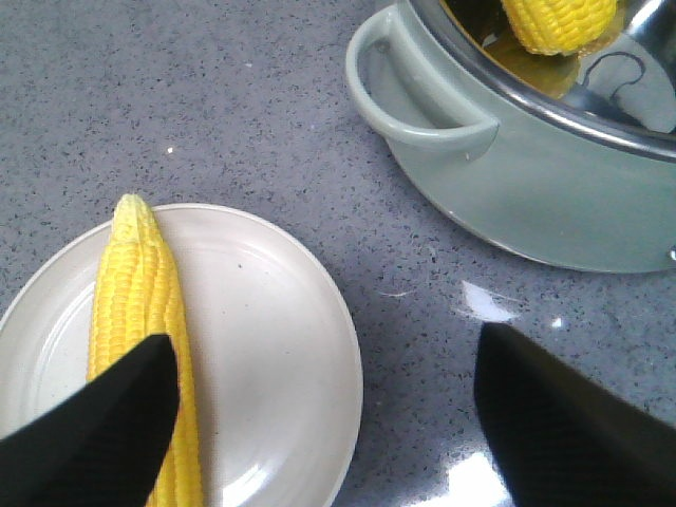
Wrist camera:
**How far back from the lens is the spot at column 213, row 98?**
Around 14.2 in.

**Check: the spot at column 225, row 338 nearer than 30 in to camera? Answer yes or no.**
yes

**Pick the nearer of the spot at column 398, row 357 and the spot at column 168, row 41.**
The spot at column 398, row 357 is nearer.

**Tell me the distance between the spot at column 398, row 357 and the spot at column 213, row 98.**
Straight line: 8.4 in.

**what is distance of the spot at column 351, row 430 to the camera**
Estimated at 10.0 in.

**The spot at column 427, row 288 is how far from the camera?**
Estimated at 12.0 in.

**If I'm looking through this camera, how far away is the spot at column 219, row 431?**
Looks like 10.7 in.

